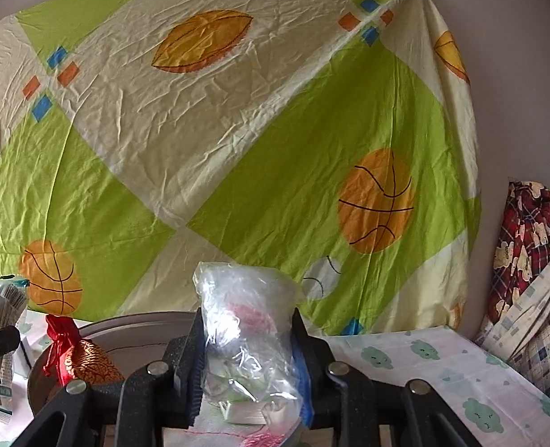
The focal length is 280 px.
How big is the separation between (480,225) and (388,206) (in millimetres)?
245

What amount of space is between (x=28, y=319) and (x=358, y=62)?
745 millimetres

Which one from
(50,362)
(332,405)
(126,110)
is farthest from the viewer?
(126,110)

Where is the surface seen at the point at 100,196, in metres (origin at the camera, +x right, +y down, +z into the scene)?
(-0.252, -0.044, 0.341)

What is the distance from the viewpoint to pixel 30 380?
0.131 metres

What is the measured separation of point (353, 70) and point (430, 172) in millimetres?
207

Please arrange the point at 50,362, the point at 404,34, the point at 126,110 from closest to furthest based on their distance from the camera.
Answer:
the point at 50,362
the point at 126,110
the point at 404,34

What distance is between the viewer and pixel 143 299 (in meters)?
0.396

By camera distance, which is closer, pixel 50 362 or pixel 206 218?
pixel 50 362

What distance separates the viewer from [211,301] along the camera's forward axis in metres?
0.106

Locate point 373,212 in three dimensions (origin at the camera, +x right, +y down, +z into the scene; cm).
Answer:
(15.5, -1.9, 41.1)

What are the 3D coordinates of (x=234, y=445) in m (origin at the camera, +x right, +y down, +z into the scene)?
(-0.023, 0.152, 0.143)

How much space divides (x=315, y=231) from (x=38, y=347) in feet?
1.547

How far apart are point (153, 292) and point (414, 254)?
433 mm

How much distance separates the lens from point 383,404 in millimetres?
64

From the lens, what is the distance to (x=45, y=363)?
0.544 feet

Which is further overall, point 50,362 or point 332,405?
point 50,362

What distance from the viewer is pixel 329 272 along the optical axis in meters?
0.416

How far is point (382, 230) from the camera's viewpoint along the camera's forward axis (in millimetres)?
419

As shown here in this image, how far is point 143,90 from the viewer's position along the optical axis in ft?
1.109

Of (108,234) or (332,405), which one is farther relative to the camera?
(108,234)

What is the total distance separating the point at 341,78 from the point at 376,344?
0.420 metres

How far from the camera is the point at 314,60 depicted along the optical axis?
371 mm
